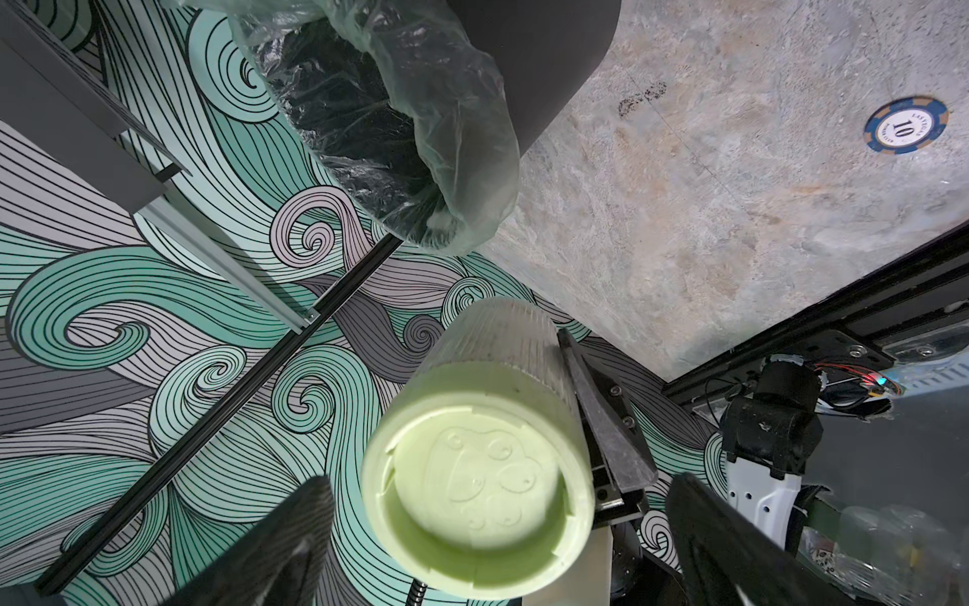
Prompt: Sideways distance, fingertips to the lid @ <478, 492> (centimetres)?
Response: 0.6 to the left

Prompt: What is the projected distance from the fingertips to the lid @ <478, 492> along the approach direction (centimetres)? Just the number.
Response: 1.7

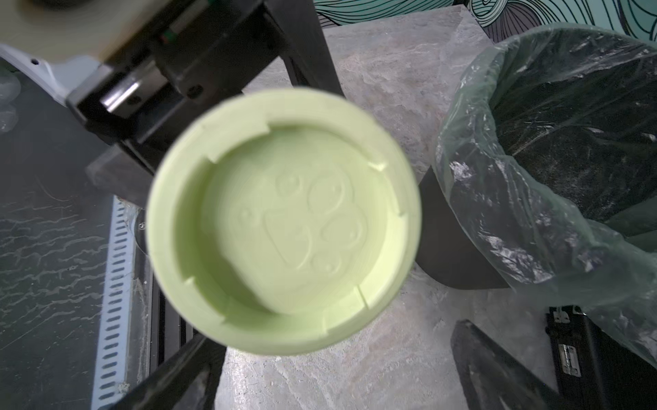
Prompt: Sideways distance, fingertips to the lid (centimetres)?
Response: 1.6 to the left

